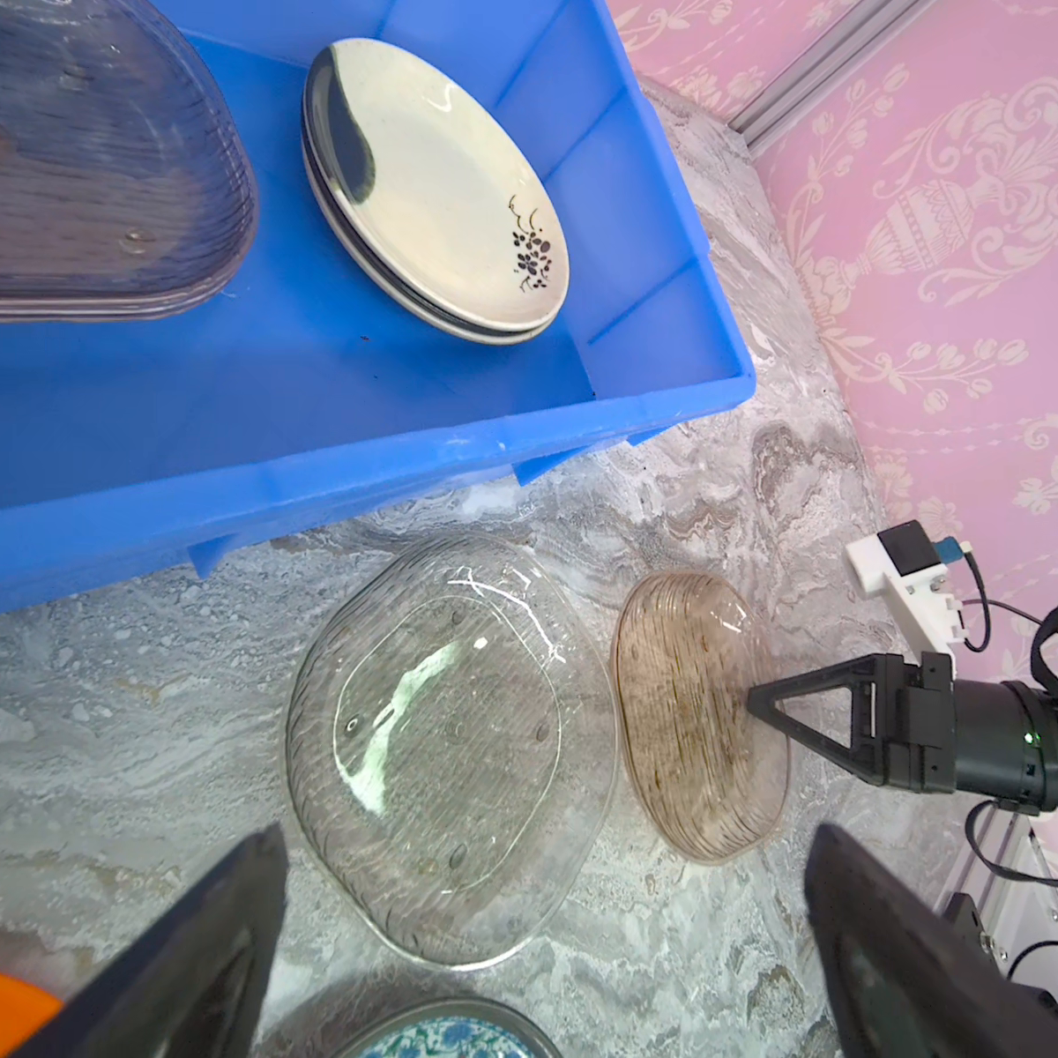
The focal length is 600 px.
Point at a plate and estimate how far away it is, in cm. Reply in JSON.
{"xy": [450, 711], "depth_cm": 25.7}
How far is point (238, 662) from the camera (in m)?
0.212
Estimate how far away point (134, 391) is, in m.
0.210
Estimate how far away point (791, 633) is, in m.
0.443
